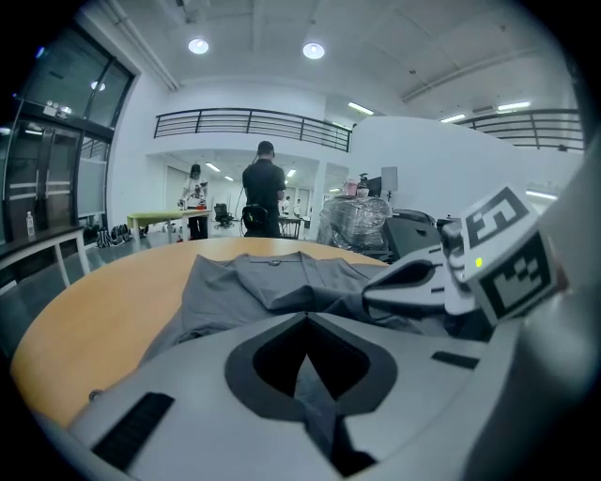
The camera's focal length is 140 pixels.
* **camera-to-spot at column 398, row 133 distance:** 203 cm
* **further back: the spot at column 176, row 231 or the spot at column 431, row 183:** the spot at column 176, row 231
* **the spot at column 350, row 153 depth estimate:** 366 cm
* **distance from camera to the spot at column 320, row 180:** 382 cm
